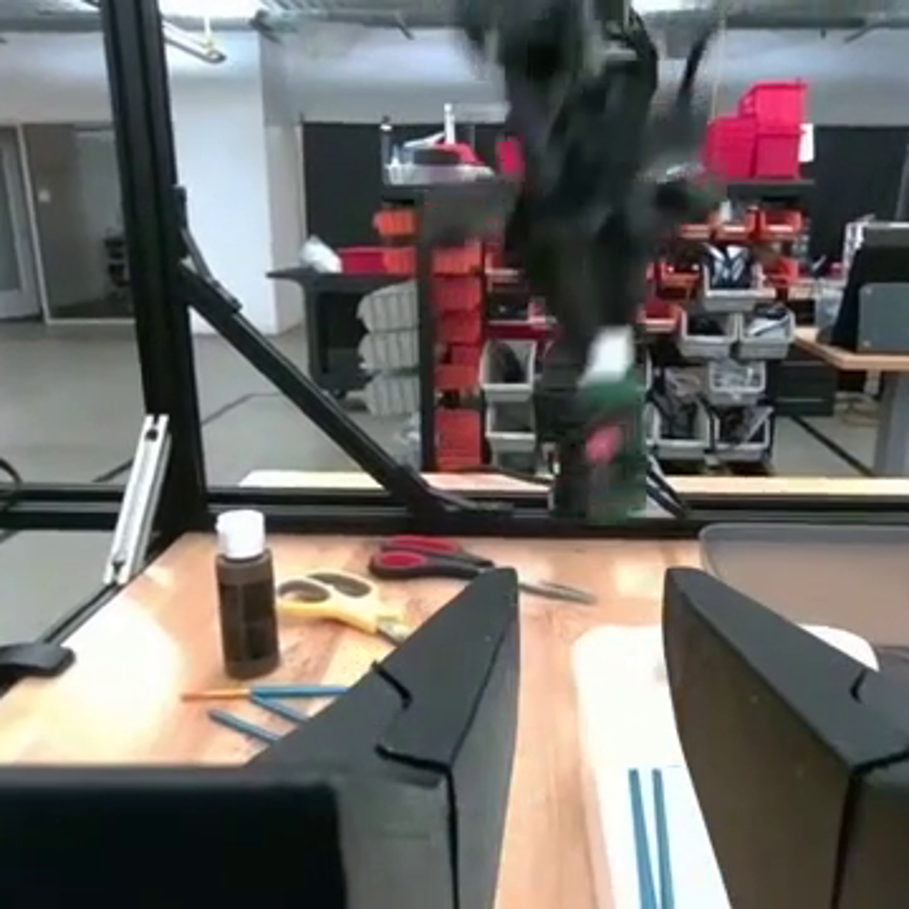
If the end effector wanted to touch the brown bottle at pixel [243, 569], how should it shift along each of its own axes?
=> Left by 6.6 in, down by 6.9 in and forward by 13.0 in.
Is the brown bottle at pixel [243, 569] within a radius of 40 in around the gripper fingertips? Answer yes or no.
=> Yes.
